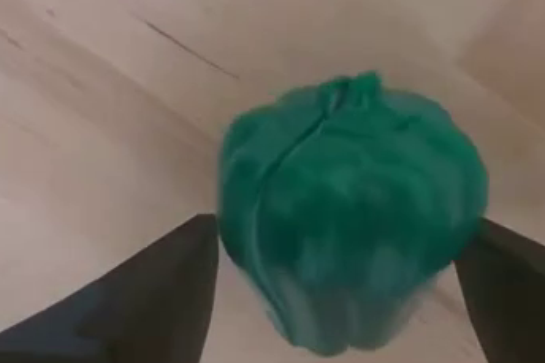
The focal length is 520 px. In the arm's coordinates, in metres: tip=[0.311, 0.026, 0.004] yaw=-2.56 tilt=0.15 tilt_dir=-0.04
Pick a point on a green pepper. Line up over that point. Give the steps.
Green pepper: pixel (350, 217)
Spot straight below the gripper: (345, 230)
Gap right in the image ≈ 0.001 m
Gap up in the image ≈ 0.012 m
Image right, in the arm's axes = (cos(yaw), sin(yaw)) = (cos(-2.56), sin(-2.56)) = (-0.836, -0.549)
Image up, in the arm's axes = (-sin(yaw), cos(yaw)) = (0.549, -0.836)
Move = gap right × image right + gap up × image up = 0.001 × (-0.836, -0.549) + 0.012 × (0.549, -0.836) = (0.006, -0.011) m
Target = tip + move = (0.311, 0.026) + (0.006, -0.011) = (0.317, 0.015) m
Length of the move = √(0.006² + (-0.011)²) = 0.013 m
Already lined up (within 0.02 m)? 0.013 < 0.02, so yes
